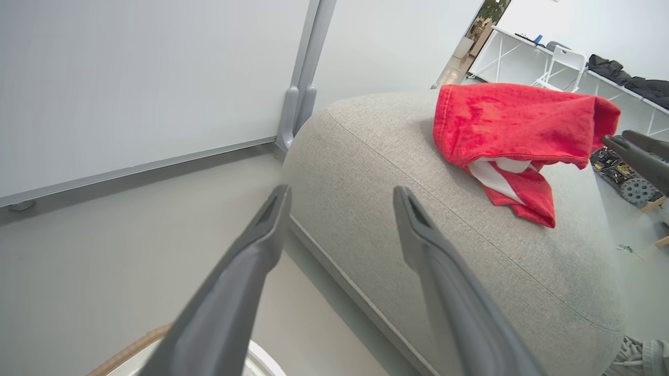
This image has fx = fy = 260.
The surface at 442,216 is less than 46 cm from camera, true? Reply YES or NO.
YES
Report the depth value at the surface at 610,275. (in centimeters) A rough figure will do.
Its depth is about 31 cm.
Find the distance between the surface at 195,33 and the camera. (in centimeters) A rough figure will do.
44 cm.
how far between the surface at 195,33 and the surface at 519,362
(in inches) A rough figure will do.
Around 22 in, point to point.
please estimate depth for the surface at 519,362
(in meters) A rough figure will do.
The camera is 0.05 m from the surface at 519,362.
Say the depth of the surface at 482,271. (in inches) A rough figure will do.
That's 12 in.
